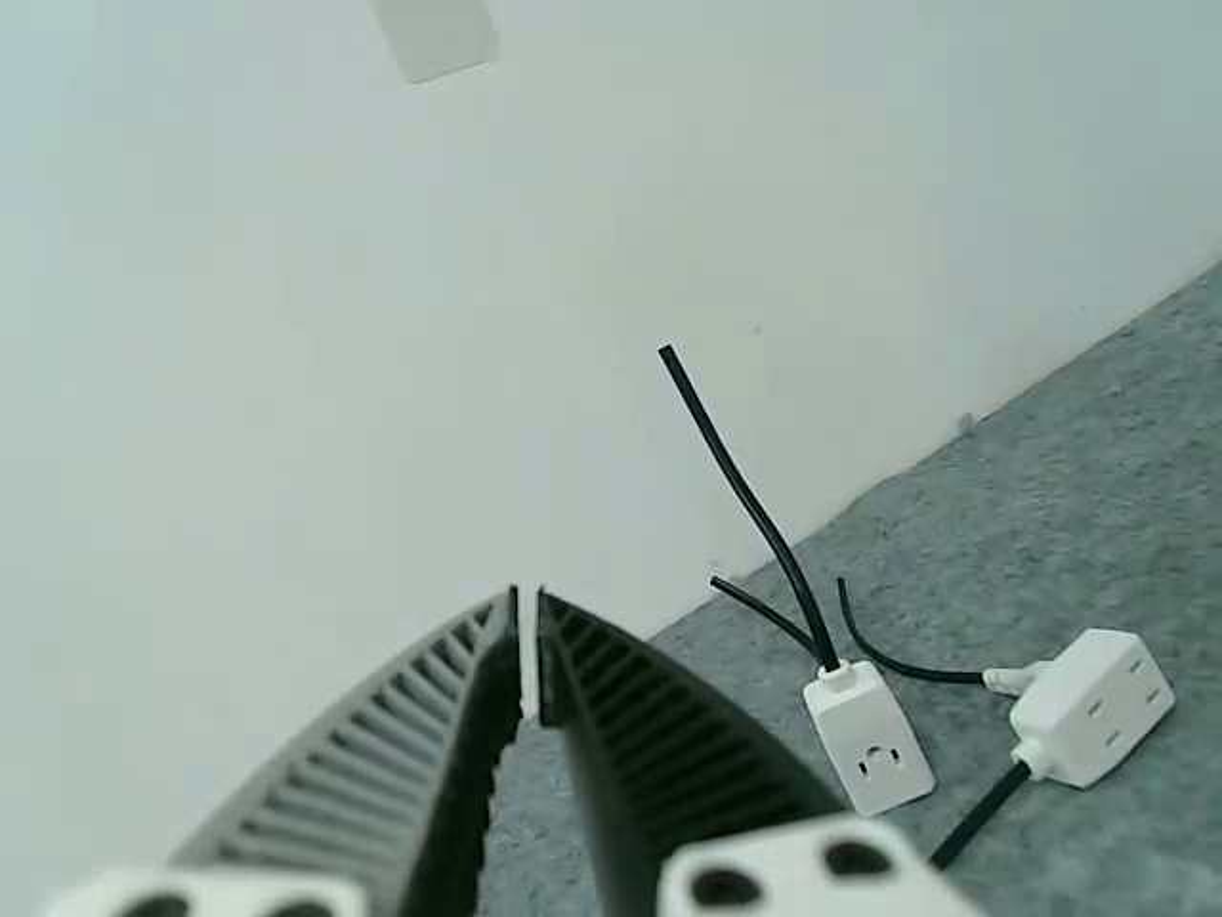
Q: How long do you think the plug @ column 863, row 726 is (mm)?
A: 53 millimetres
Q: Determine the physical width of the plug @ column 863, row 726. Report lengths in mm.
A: 30 millimetres
